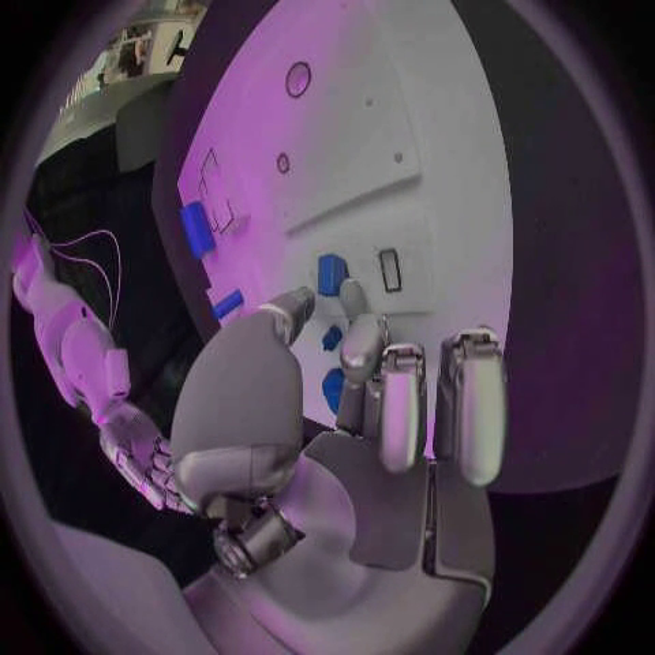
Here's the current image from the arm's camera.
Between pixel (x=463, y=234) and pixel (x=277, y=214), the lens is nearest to pixel (x=463, y=234).
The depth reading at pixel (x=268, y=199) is one hundred forty-four millimetres.
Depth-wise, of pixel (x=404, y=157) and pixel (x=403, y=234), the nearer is pixel (x=404, y=157).
